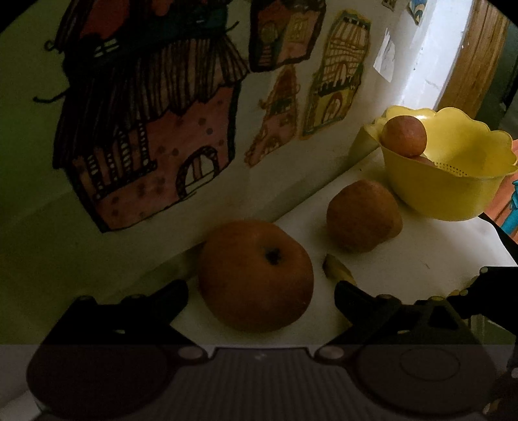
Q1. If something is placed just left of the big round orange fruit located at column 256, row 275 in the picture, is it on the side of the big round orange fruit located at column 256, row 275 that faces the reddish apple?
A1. no

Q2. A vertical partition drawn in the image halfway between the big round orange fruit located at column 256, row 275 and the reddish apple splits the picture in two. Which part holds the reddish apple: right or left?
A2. right

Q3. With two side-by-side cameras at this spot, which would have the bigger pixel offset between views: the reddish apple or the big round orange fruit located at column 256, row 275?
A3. the big round orange fruit

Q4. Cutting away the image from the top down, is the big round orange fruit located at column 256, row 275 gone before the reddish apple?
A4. no

